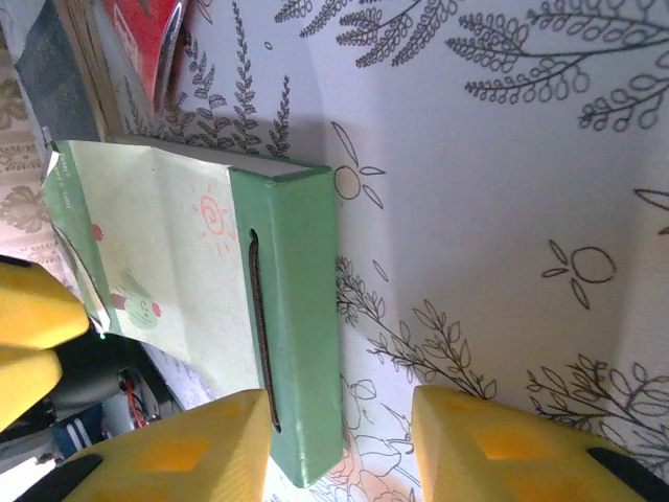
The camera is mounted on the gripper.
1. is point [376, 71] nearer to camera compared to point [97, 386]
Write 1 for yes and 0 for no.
1
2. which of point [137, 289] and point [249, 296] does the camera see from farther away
It would be point [137, 289].
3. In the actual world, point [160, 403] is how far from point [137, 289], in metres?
About 0.162 m, straight-line.
